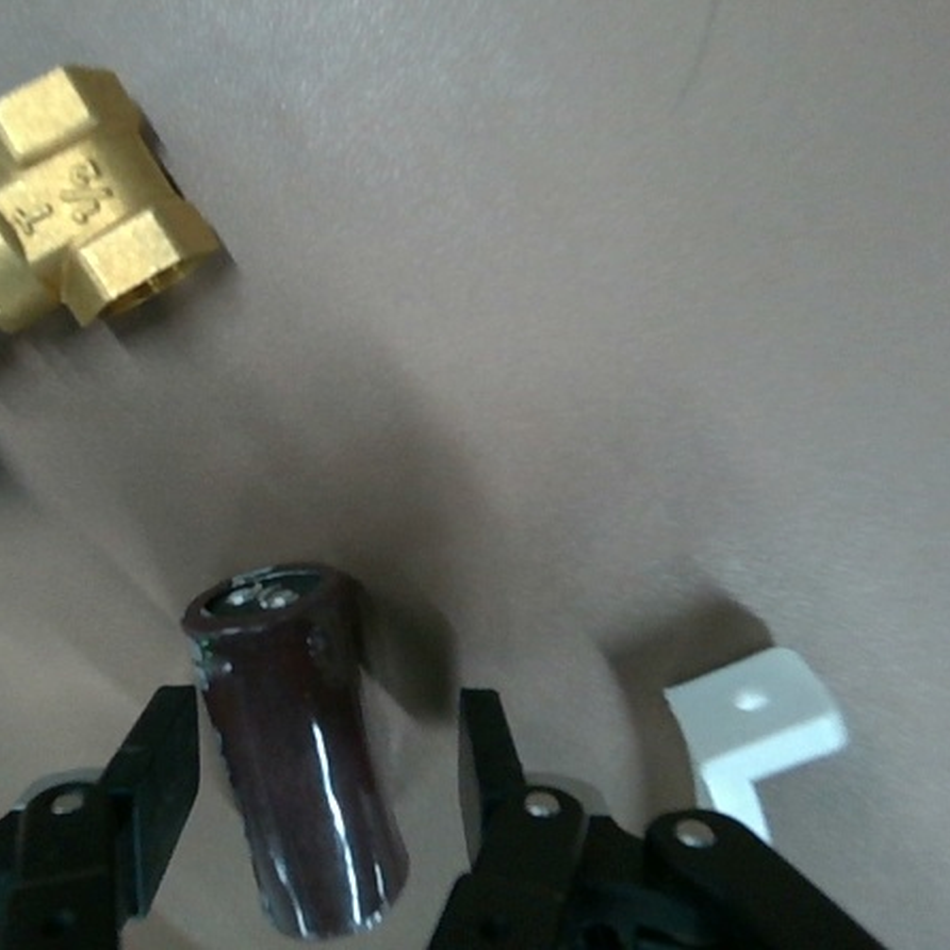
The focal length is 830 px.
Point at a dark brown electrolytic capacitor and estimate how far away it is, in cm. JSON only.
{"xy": [273, 631], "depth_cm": 13.5}
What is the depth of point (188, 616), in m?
0.146
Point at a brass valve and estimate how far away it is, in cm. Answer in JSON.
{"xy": [79, 224], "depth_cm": 12.5}
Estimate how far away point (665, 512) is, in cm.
15.6
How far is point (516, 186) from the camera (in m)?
0.144
